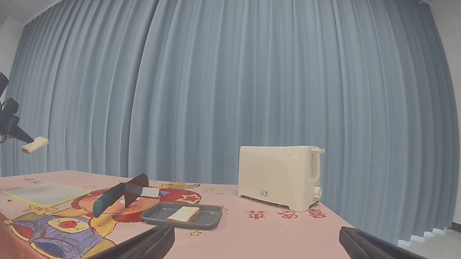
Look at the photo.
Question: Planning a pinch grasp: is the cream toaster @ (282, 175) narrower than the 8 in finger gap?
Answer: yes

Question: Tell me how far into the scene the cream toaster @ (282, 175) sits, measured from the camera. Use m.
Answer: 0.440

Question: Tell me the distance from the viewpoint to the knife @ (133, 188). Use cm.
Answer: 38.9

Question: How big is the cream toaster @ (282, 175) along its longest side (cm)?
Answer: 23.8

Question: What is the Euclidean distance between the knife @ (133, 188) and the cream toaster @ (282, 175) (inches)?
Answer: 15.2

